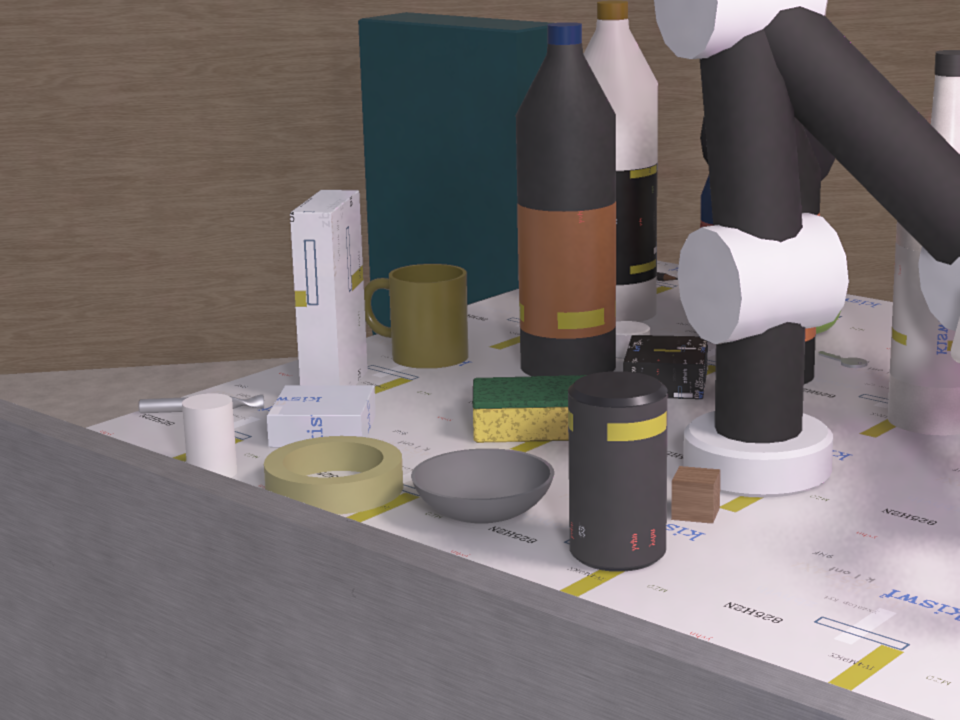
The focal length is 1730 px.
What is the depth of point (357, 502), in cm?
126.6
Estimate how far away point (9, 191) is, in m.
4.55
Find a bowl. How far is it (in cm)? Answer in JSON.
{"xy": [482, 482], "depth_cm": 129.5}
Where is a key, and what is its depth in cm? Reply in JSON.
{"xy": [846, 361], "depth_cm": 157.6}
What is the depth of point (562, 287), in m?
1.52
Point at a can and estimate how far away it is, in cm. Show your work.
Pixel: (617, 470)
Endpoints: (618, 371), (618, 571)
Apparent size = 571 - 371 = 200 px
Real size ≈ 13.3 cm
Depth = focal length · real size / apparent size = 1730 · 13.3 / 200 = 115.0 cm
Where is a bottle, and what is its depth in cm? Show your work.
Pixel: (566, 215)
Endpoints: (517, 198), (615, 198)
Apparent size = 615 - 517 = 98 px
Real size ≈ 8.6 cm
Depth = focal length · real size / apparent size = 1730 · 8.6 / 98 = 151.8 cm
